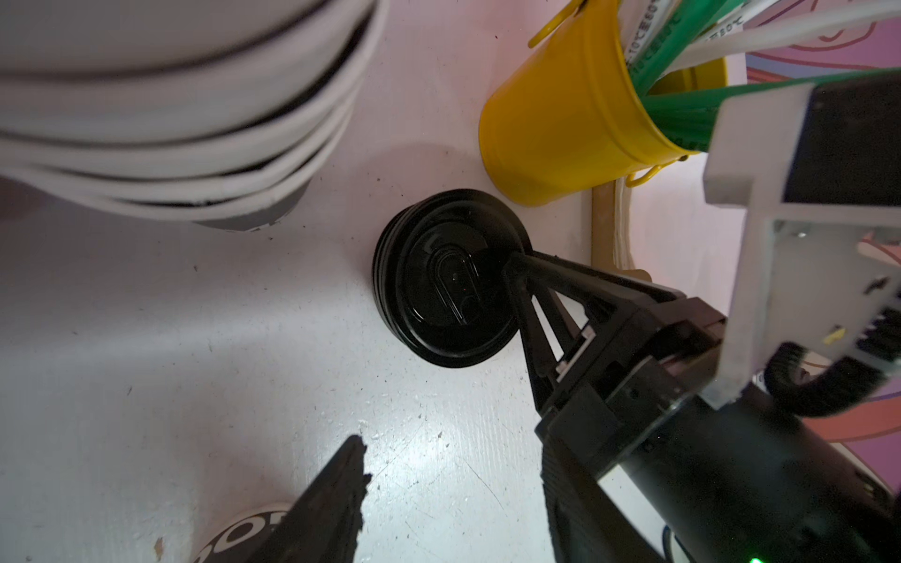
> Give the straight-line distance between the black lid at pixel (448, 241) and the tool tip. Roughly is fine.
11cm
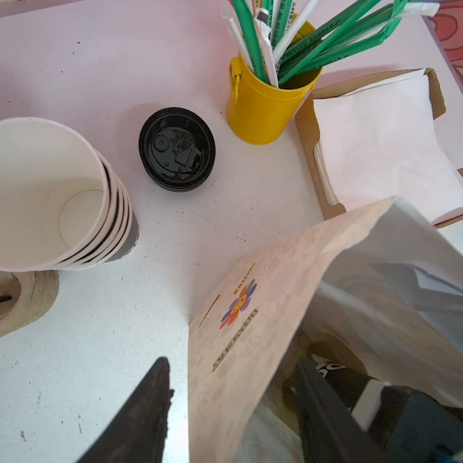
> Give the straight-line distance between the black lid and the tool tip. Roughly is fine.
29cm
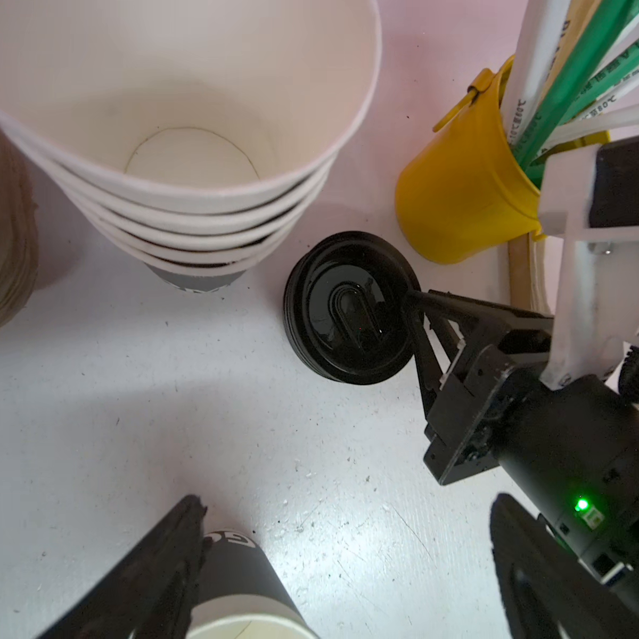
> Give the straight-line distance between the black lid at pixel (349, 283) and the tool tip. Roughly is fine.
16cm
